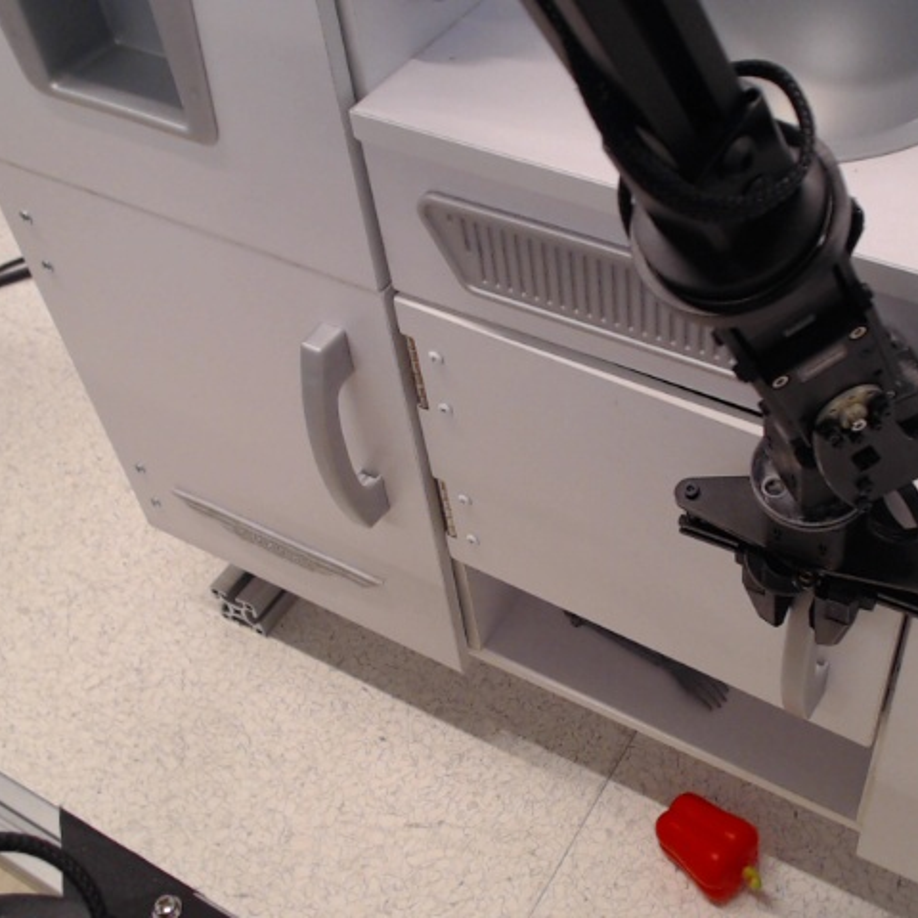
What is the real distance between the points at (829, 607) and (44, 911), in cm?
26.6
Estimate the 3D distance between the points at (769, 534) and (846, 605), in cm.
4.2
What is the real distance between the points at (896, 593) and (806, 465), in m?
0.102
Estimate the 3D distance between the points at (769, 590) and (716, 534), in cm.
2.8
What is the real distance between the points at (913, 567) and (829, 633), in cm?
5.7
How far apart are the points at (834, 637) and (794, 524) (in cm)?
9.9
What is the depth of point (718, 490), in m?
0.424
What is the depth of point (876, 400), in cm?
30.6
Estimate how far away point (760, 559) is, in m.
0.424
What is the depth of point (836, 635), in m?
0.442
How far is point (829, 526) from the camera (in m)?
0.361
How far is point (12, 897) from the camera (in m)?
0.258
